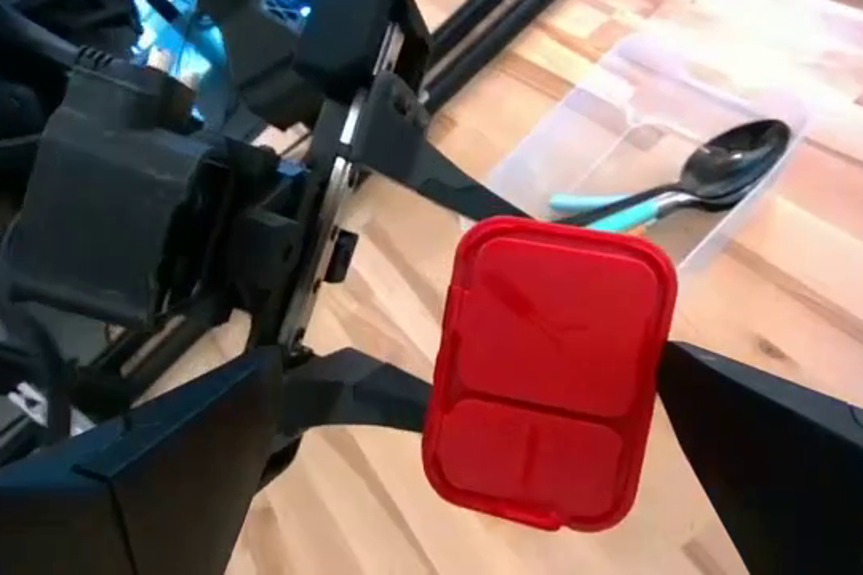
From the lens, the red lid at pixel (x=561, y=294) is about 4 in away.
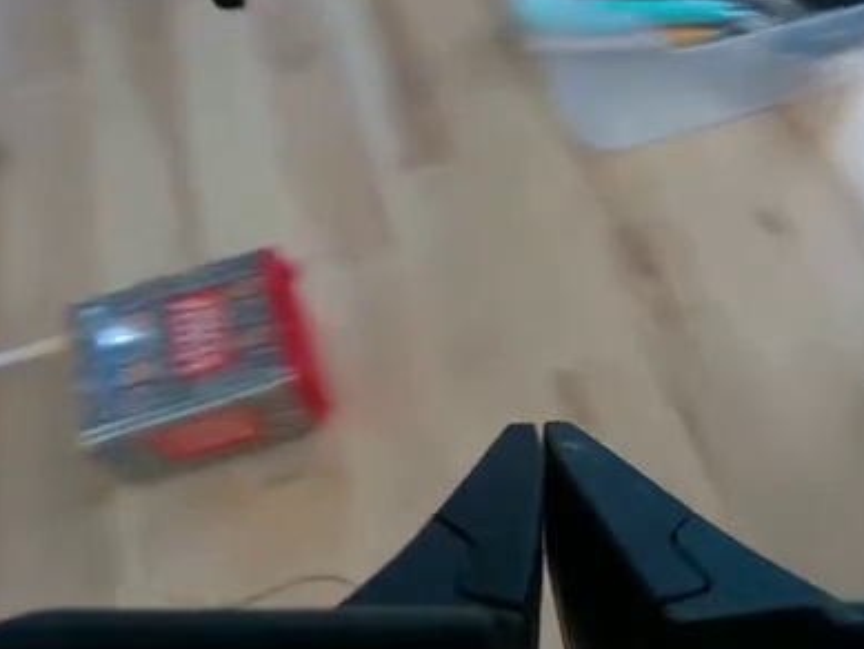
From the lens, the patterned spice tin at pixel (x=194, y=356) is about 10 in away.
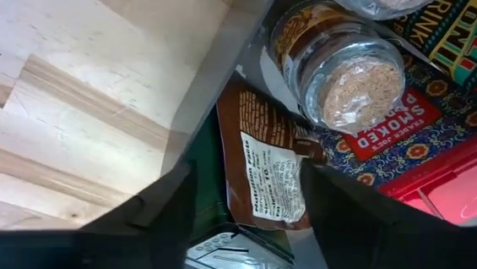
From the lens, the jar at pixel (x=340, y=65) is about 4 in away.
